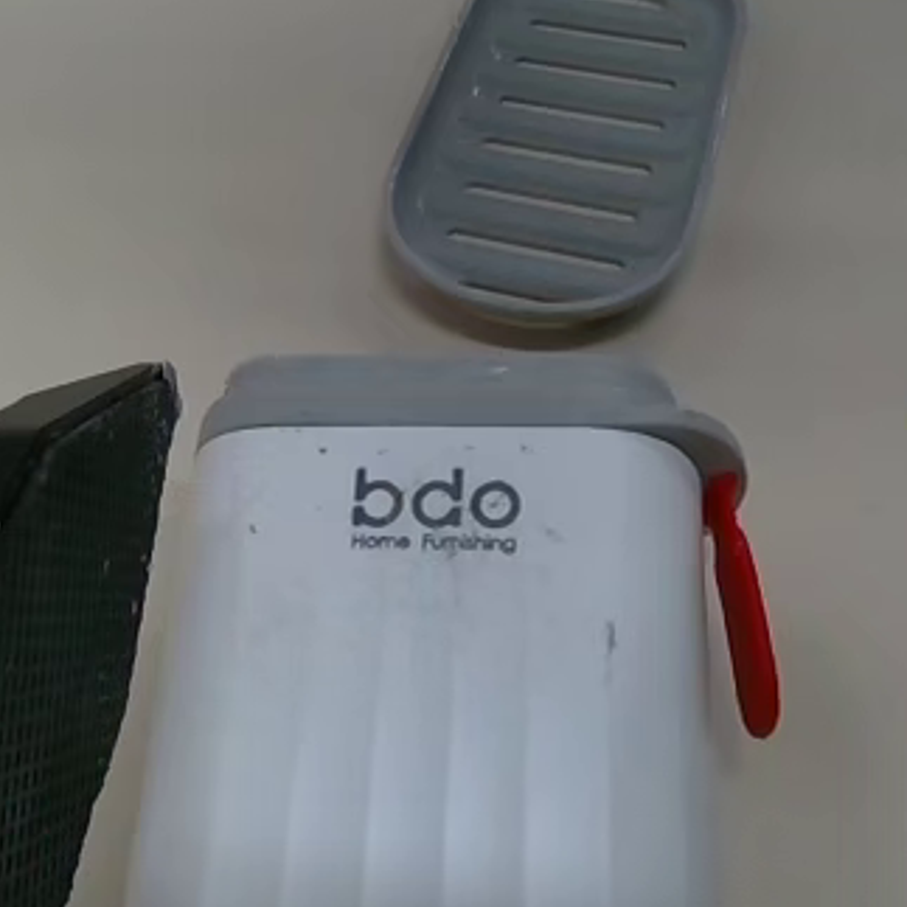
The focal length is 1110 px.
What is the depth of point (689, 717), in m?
0.12
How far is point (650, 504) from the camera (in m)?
0.13
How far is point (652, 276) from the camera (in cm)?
18.0
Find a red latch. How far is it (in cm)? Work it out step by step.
Location: (739, 585)
Edge pixels: (720, 475), (767, 738)
Size in pixels = sqrt((767 - 720)**2 + (738 - 475)**2) = 267 px
Physical size ~ 3.2 cm
Depth = focal length * physical size / size in pixels = 1110 * 3.2 / 267 = 13.3 cm
